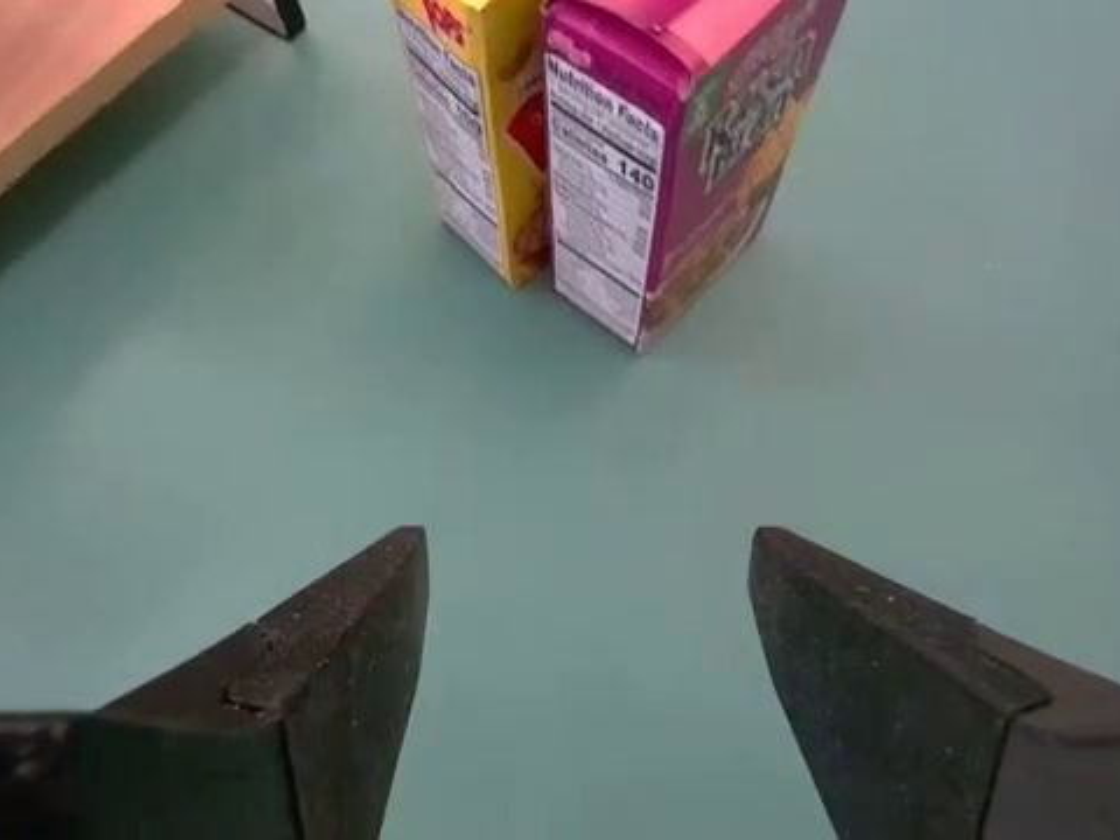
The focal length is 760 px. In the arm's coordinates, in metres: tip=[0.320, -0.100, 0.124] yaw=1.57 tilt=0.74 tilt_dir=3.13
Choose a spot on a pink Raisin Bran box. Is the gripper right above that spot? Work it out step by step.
Pink Raisin Bran box: at (680, 73)
Where the gripper would land: (554, 653)
Offset right in the picture ≈ 0.023 m
Offset up in the picture ≈ 0.102 m
Picture right, in the arm's axes = (cos(yaw), sin(yaw)) = (cos(1.57), sin(1.57)) = (0.001, 1.000)
Picture up, in the arm's axes = (-sin(yaw), cos(yaw)) = (-1.000, 0.001)
Move = offset right × picture right + offset up × picture up = 0.023 × (0.001, 1.000) + 0.102 × (-1.000, 0.001) = (-0.102, 0.023) m
Target = tip + move = (0.320, -0.100) + (-0.102, 0.023) = (0.218, -0.077) m
Distance to move = √((-0.102)² + 0.023²) = 0.105 m
Lined up (within 0.02 m)? 0.105 ≥ 0.02, so no
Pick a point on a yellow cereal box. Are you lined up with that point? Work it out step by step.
Yellow cereal box: at (472, 38)
Where the gripper would land: (554, 653)
Offset right in the picture ≈ -0.021 m
Offset up in the picture ≈ 0.129 m
Picture right, in the arm's axes = (cos(yaw), sin(yaw)) = (cos(1.57), sin(1.57)) = (0.001, 1.000)
Picture up, in the arm's axes = (-sin(yaw), cos(yaw)) = (-1.000, 0.001)
Move = offset right × picture right + offset up × picture up = -0.021 × (0.001, 1.000) + 0.129 × (-1.000, 0.001) = (-0.129, -0.021) m
Target = tip + move = (0.320, -0.100) + (-0.129, -0.021) = (0.191, -0.121) m
Distance to move = √((-0.129)² + (-0.021)²) = 0.131 m
Lined up (within 0.02 m)? 0.131 ≥ 0.02, so no
